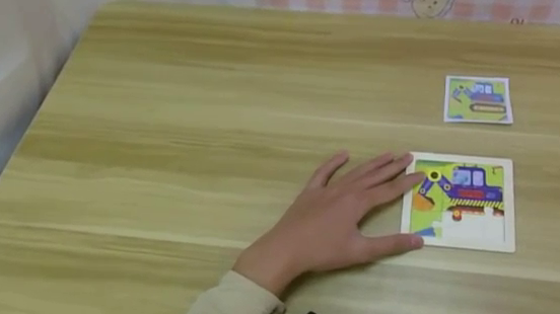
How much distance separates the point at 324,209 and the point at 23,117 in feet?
1.287

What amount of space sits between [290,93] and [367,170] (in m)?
0.147

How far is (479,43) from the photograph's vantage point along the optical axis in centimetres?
58.5

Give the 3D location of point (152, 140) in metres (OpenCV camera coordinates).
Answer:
(-0.137, -0.021, 0.589)

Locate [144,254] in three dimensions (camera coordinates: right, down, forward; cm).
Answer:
(-12.6, 10.3, 52.0)

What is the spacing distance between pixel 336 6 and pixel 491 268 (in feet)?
1.313

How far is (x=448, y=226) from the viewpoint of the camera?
0.477 m

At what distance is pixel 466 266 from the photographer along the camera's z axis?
45.2 centimetres

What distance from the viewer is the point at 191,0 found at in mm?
682

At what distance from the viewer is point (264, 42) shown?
0.633 metres

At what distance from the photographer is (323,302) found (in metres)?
0.462

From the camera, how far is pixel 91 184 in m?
0.572

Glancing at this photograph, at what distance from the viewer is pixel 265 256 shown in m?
0.433

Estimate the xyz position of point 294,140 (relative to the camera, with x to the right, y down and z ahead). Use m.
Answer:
(0.017, -0.019, 0.557)

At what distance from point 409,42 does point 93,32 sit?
0.400 metres

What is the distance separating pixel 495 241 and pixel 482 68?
0.768 ft

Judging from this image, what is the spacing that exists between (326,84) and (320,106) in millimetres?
35

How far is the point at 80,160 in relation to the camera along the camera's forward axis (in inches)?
23.35
